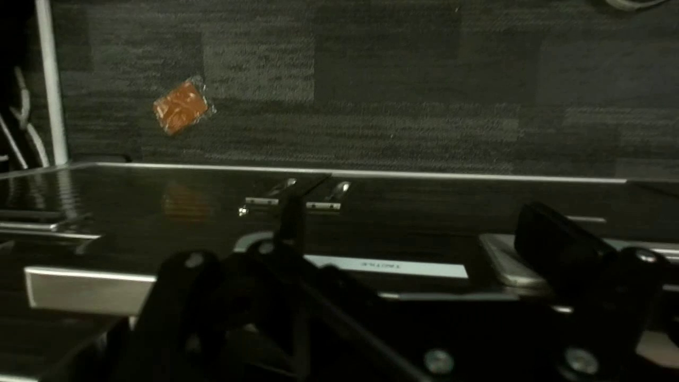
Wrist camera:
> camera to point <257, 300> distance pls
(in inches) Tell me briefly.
Along the camera's viewing axis, point <257, 300> is 4.5 inches out.
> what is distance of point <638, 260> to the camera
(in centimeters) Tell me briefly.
Point <638, 260> is at a depth of 11.2 centimeters.
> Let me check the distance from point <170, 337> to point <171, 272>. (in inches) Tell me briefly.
distance from point <170, 337> to point <171, 272> is roughly 1.0 inches
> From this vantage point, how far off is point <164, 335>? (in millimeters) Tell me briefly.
Point <164, 335> lies at roughly 80 millimeters from the camera.
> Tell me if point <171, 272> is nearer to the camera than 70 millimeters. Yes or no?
No.
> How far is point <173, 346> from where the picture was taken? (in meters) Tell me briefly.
The range from the camera to point <173, 346> is 0.077 meters.
